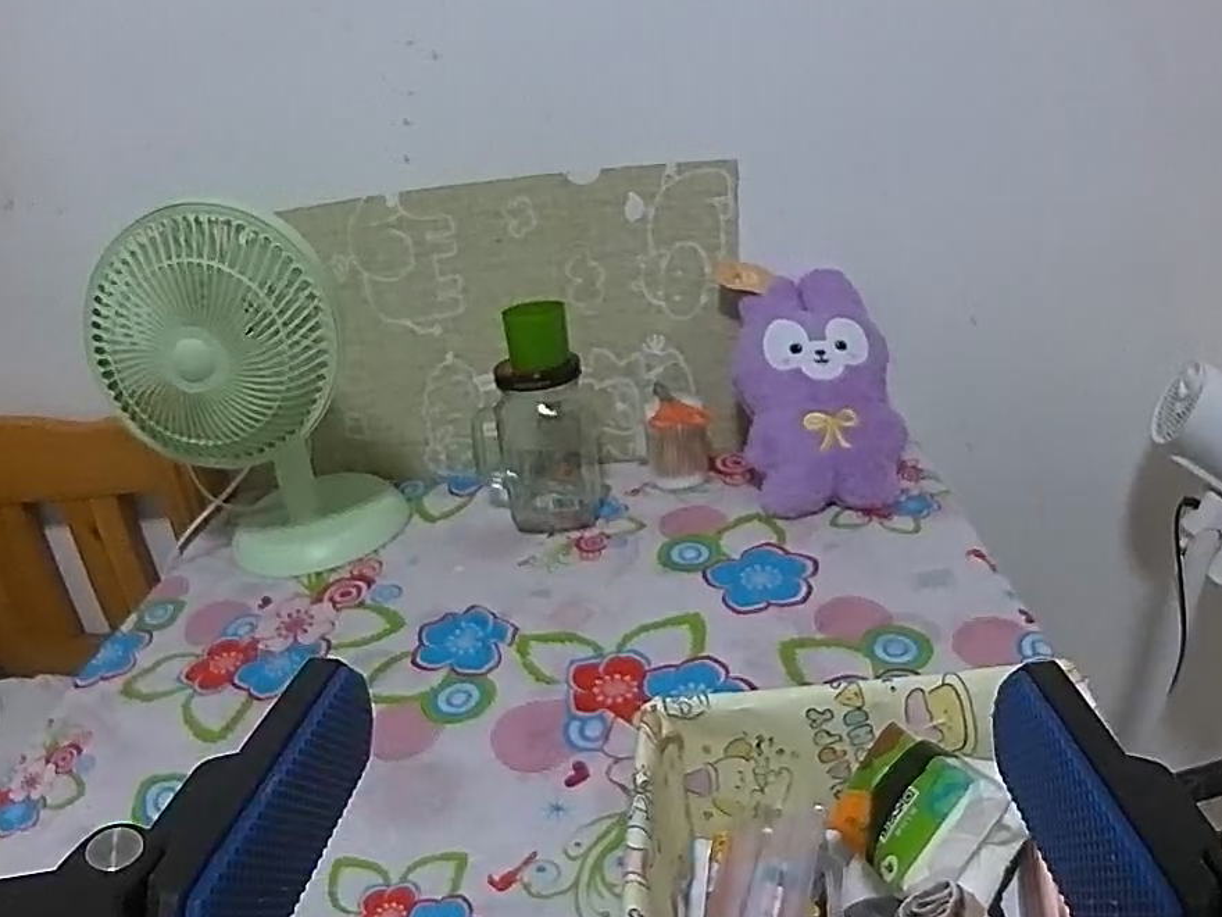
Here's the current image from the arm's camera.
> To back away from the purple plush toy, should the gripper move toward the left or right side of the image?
left
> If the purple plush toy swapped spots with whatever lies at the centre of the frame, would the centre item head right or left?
right
